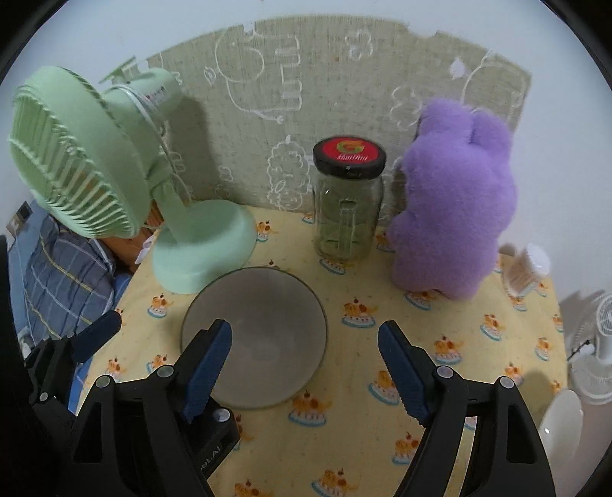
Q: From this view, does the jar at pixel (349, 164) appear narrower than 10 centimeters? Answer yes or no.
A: Yes.
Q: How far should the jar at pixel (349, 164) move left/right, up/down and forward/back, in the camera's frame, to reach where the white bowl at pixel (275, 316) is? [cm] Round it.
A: Left by 7 centimeters, then down by 13 centimeters, then forward by 2 centimeters.
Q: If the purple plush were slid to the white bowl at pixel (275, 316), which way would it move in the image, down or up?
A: Down.
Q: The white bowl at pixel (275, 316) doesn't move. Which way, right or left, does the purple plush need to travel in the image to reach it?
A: Left.
